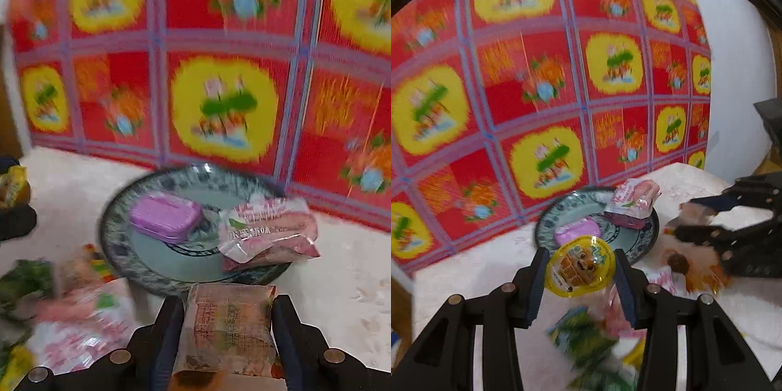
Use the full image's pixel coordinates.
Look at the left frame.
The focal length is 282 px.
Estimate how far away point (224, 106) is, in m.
0.264
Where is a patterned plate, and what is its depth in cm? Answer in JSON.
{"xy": [119, 244], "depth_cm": 21.9}
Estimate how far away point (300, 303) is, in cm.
19.9
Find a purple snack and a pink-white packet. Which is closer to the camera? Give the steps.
Purple snack: at (167, 216), depth ≈ 23.2 cm
Pink-white packet: at (270, 230), depth ≈ 19.0 cm
Depths: 19.0 < 23.2
Answer: pink-white packet
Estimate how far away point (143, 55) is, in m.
0.250
